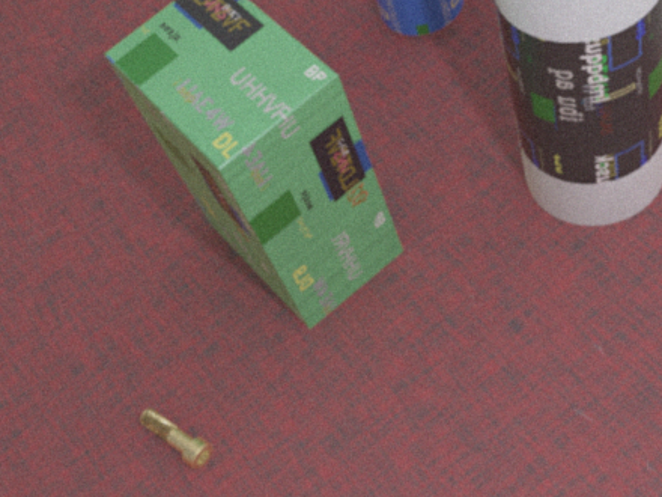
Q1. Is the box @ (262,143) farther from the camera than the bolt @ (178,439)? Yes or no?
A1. No.

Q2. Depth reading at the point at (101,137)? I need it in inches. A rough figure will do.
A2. 29 in.

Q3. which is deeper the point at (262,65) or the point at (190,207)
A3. The point at (190,207).

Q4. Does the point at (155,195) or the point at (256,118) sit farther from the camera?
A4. The point at (155,195).

